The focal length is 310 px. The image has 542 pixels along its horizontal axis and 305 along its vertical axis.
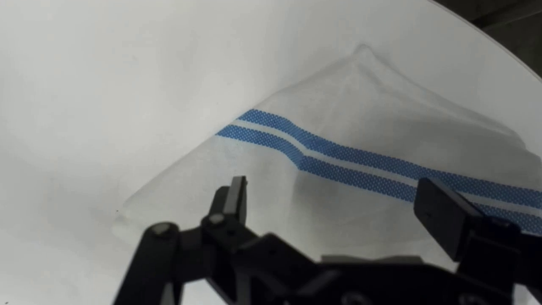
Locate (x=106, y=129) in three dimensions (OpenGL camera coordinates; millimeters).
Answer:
(-127, 19, -239)

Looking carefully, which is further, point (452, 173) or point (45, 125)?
point (45, 125)

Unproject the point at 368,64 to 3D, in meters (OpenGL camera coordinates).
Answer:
(0.065, 0.061, -0.210)

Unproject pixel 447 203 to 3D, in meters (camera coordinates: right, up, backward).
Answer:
(0.076, -0.022, -0.135)

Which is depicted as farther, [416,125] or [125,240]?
[125,240]

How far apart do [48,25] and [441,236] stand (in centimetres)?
28.3

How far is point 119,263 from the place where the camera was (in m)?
0.263

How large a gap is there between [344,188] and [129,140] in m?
0.166

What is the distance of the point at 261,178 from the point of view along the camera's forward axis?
225 mm

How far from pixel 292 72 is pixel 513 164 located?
151 millimetres

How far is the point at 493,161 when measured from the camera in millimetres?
196

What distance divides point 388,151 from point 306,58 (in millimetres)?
85

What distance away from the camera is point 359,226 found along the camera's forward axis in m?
0.218

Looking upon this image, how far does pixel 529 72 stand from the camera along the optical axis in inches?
8.01

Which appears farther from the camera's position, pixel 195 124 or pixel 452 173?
pixel 195 124

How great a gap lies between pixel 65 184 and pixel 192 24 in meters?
0.161

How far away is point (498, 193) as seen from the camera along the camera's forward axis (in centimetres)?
19.0

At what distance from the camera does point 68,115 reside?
0.778 feet

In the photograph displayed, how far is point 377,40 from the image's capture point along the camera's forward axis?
208 mm

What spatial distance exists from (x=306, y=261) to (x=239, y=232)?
0.095 feet

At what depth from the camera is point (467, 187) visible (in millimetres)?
196
